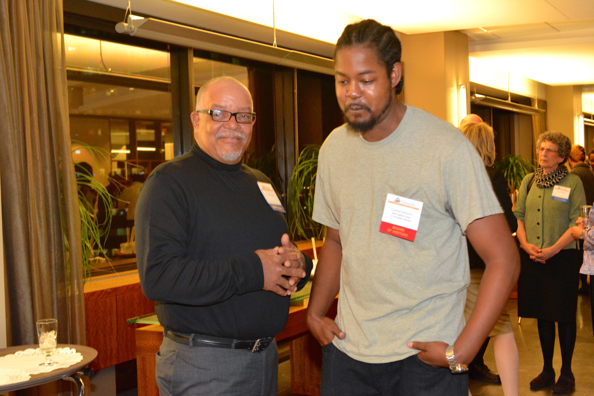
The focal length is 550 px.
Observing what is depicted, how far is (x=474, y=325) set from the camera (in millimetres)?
1367

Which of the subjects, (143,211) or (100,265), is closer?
(143,211)

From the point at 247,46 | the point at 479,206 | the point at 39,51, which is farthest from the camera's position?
the point at 247,46

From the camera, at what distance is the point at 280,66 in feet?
17.7

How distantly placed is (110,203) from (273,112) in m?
2.73

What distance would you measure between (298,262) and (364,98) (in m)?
0.66

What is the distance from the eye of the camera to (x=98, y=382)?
323 cm

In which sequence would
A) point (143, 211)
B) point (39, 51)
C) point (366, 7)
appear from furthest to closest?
point (366, 7) → point (39, 51) → point (143, 211)

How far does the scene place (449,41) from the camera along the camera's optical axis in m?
6.21

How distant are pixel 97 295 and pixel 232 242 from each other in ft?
5.66

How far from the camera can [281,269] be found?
5.69 feet

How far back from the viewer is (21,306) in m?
2.52

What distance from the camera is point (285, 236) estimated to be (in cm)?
188

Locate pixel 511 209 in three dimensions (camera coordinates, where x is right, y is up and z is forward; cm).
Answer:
(113, -6, 286)

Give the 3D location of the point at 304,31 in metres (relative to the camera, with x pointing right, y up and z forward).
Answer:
(0.07, 1.46, 4.81)

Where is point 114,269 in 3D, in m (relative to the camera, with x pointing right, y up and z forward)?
(-1.25, -0.49, 3.76)

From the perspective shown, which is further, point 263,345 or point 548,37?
point 548,37

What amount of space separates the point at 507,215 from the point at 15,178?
239 centimetres

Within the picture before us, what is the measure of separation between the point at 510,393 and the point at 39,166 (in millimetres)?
2733

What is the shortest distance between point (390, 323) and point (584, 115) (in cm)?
1305

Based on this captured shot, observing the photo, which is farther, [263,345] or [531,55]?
[531,55]

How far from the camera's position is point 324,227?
5117 mm

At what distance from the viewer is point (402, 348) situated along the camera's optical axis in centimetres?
137
